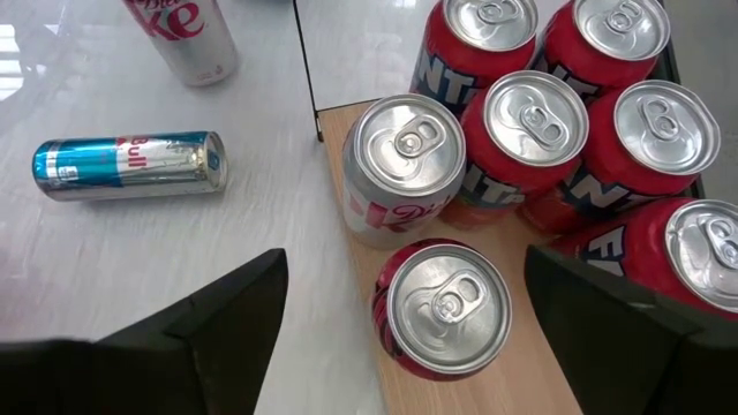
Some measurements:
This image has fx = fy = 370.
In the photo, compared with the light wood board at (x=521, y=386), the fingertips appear higher.
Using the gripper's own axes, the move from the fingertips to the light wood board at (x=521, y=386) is 10cm right, 16cm down and 11cm forward.
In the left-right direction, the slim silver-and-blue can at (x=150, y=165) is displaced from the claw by 18cm left.
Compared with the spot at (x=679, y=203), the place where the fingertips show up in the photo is lower.
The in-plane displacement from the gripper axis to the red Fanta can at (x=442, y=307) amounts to 2cm right and 4cm down.
